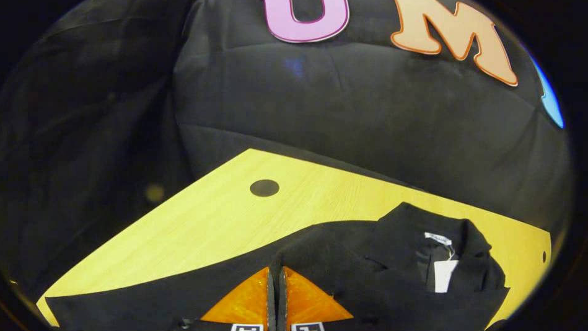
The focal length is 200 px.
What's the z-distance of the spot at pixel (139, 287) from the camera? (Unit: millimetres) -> 129 millimetres
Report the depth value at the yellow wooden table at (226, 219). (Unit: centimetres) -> 24.9 centimetres
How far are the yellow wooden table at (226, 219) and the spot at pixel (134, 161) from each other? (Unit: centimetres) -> 62.0 centimetres
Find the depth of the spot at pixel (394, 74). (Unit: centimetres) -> 37.9 centimetres
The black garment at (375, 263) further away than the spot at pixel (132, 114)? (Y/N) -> N
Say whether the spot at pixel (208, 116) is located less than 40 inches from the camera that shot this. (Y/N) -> Y
